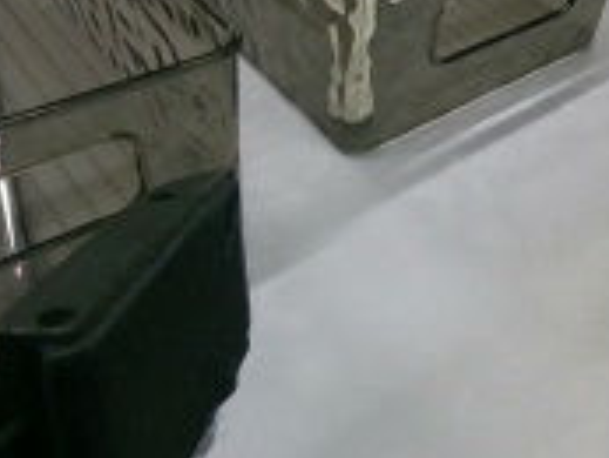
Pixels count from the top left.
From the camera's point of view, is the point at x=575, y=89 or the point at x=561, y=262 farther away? the point at x=575, y=89
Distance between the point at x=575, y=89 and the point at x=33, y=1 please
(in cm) about 23.9 centimetres
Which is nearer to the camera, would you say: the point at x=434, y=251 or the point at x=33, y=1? the point at x=434, y=251
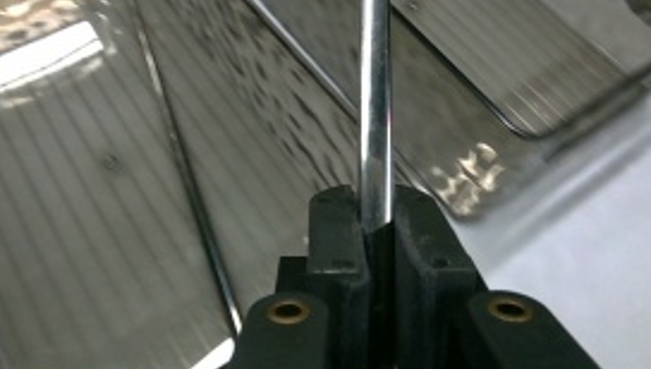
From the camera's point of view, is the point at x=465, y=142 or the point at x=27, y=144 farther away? the point at x=27, y=144
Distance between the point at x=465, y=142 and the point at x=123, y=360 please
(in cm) about 16.4 centimetres
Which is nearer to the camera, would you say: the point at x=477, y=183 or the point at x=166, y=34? the point at x=477, y=183
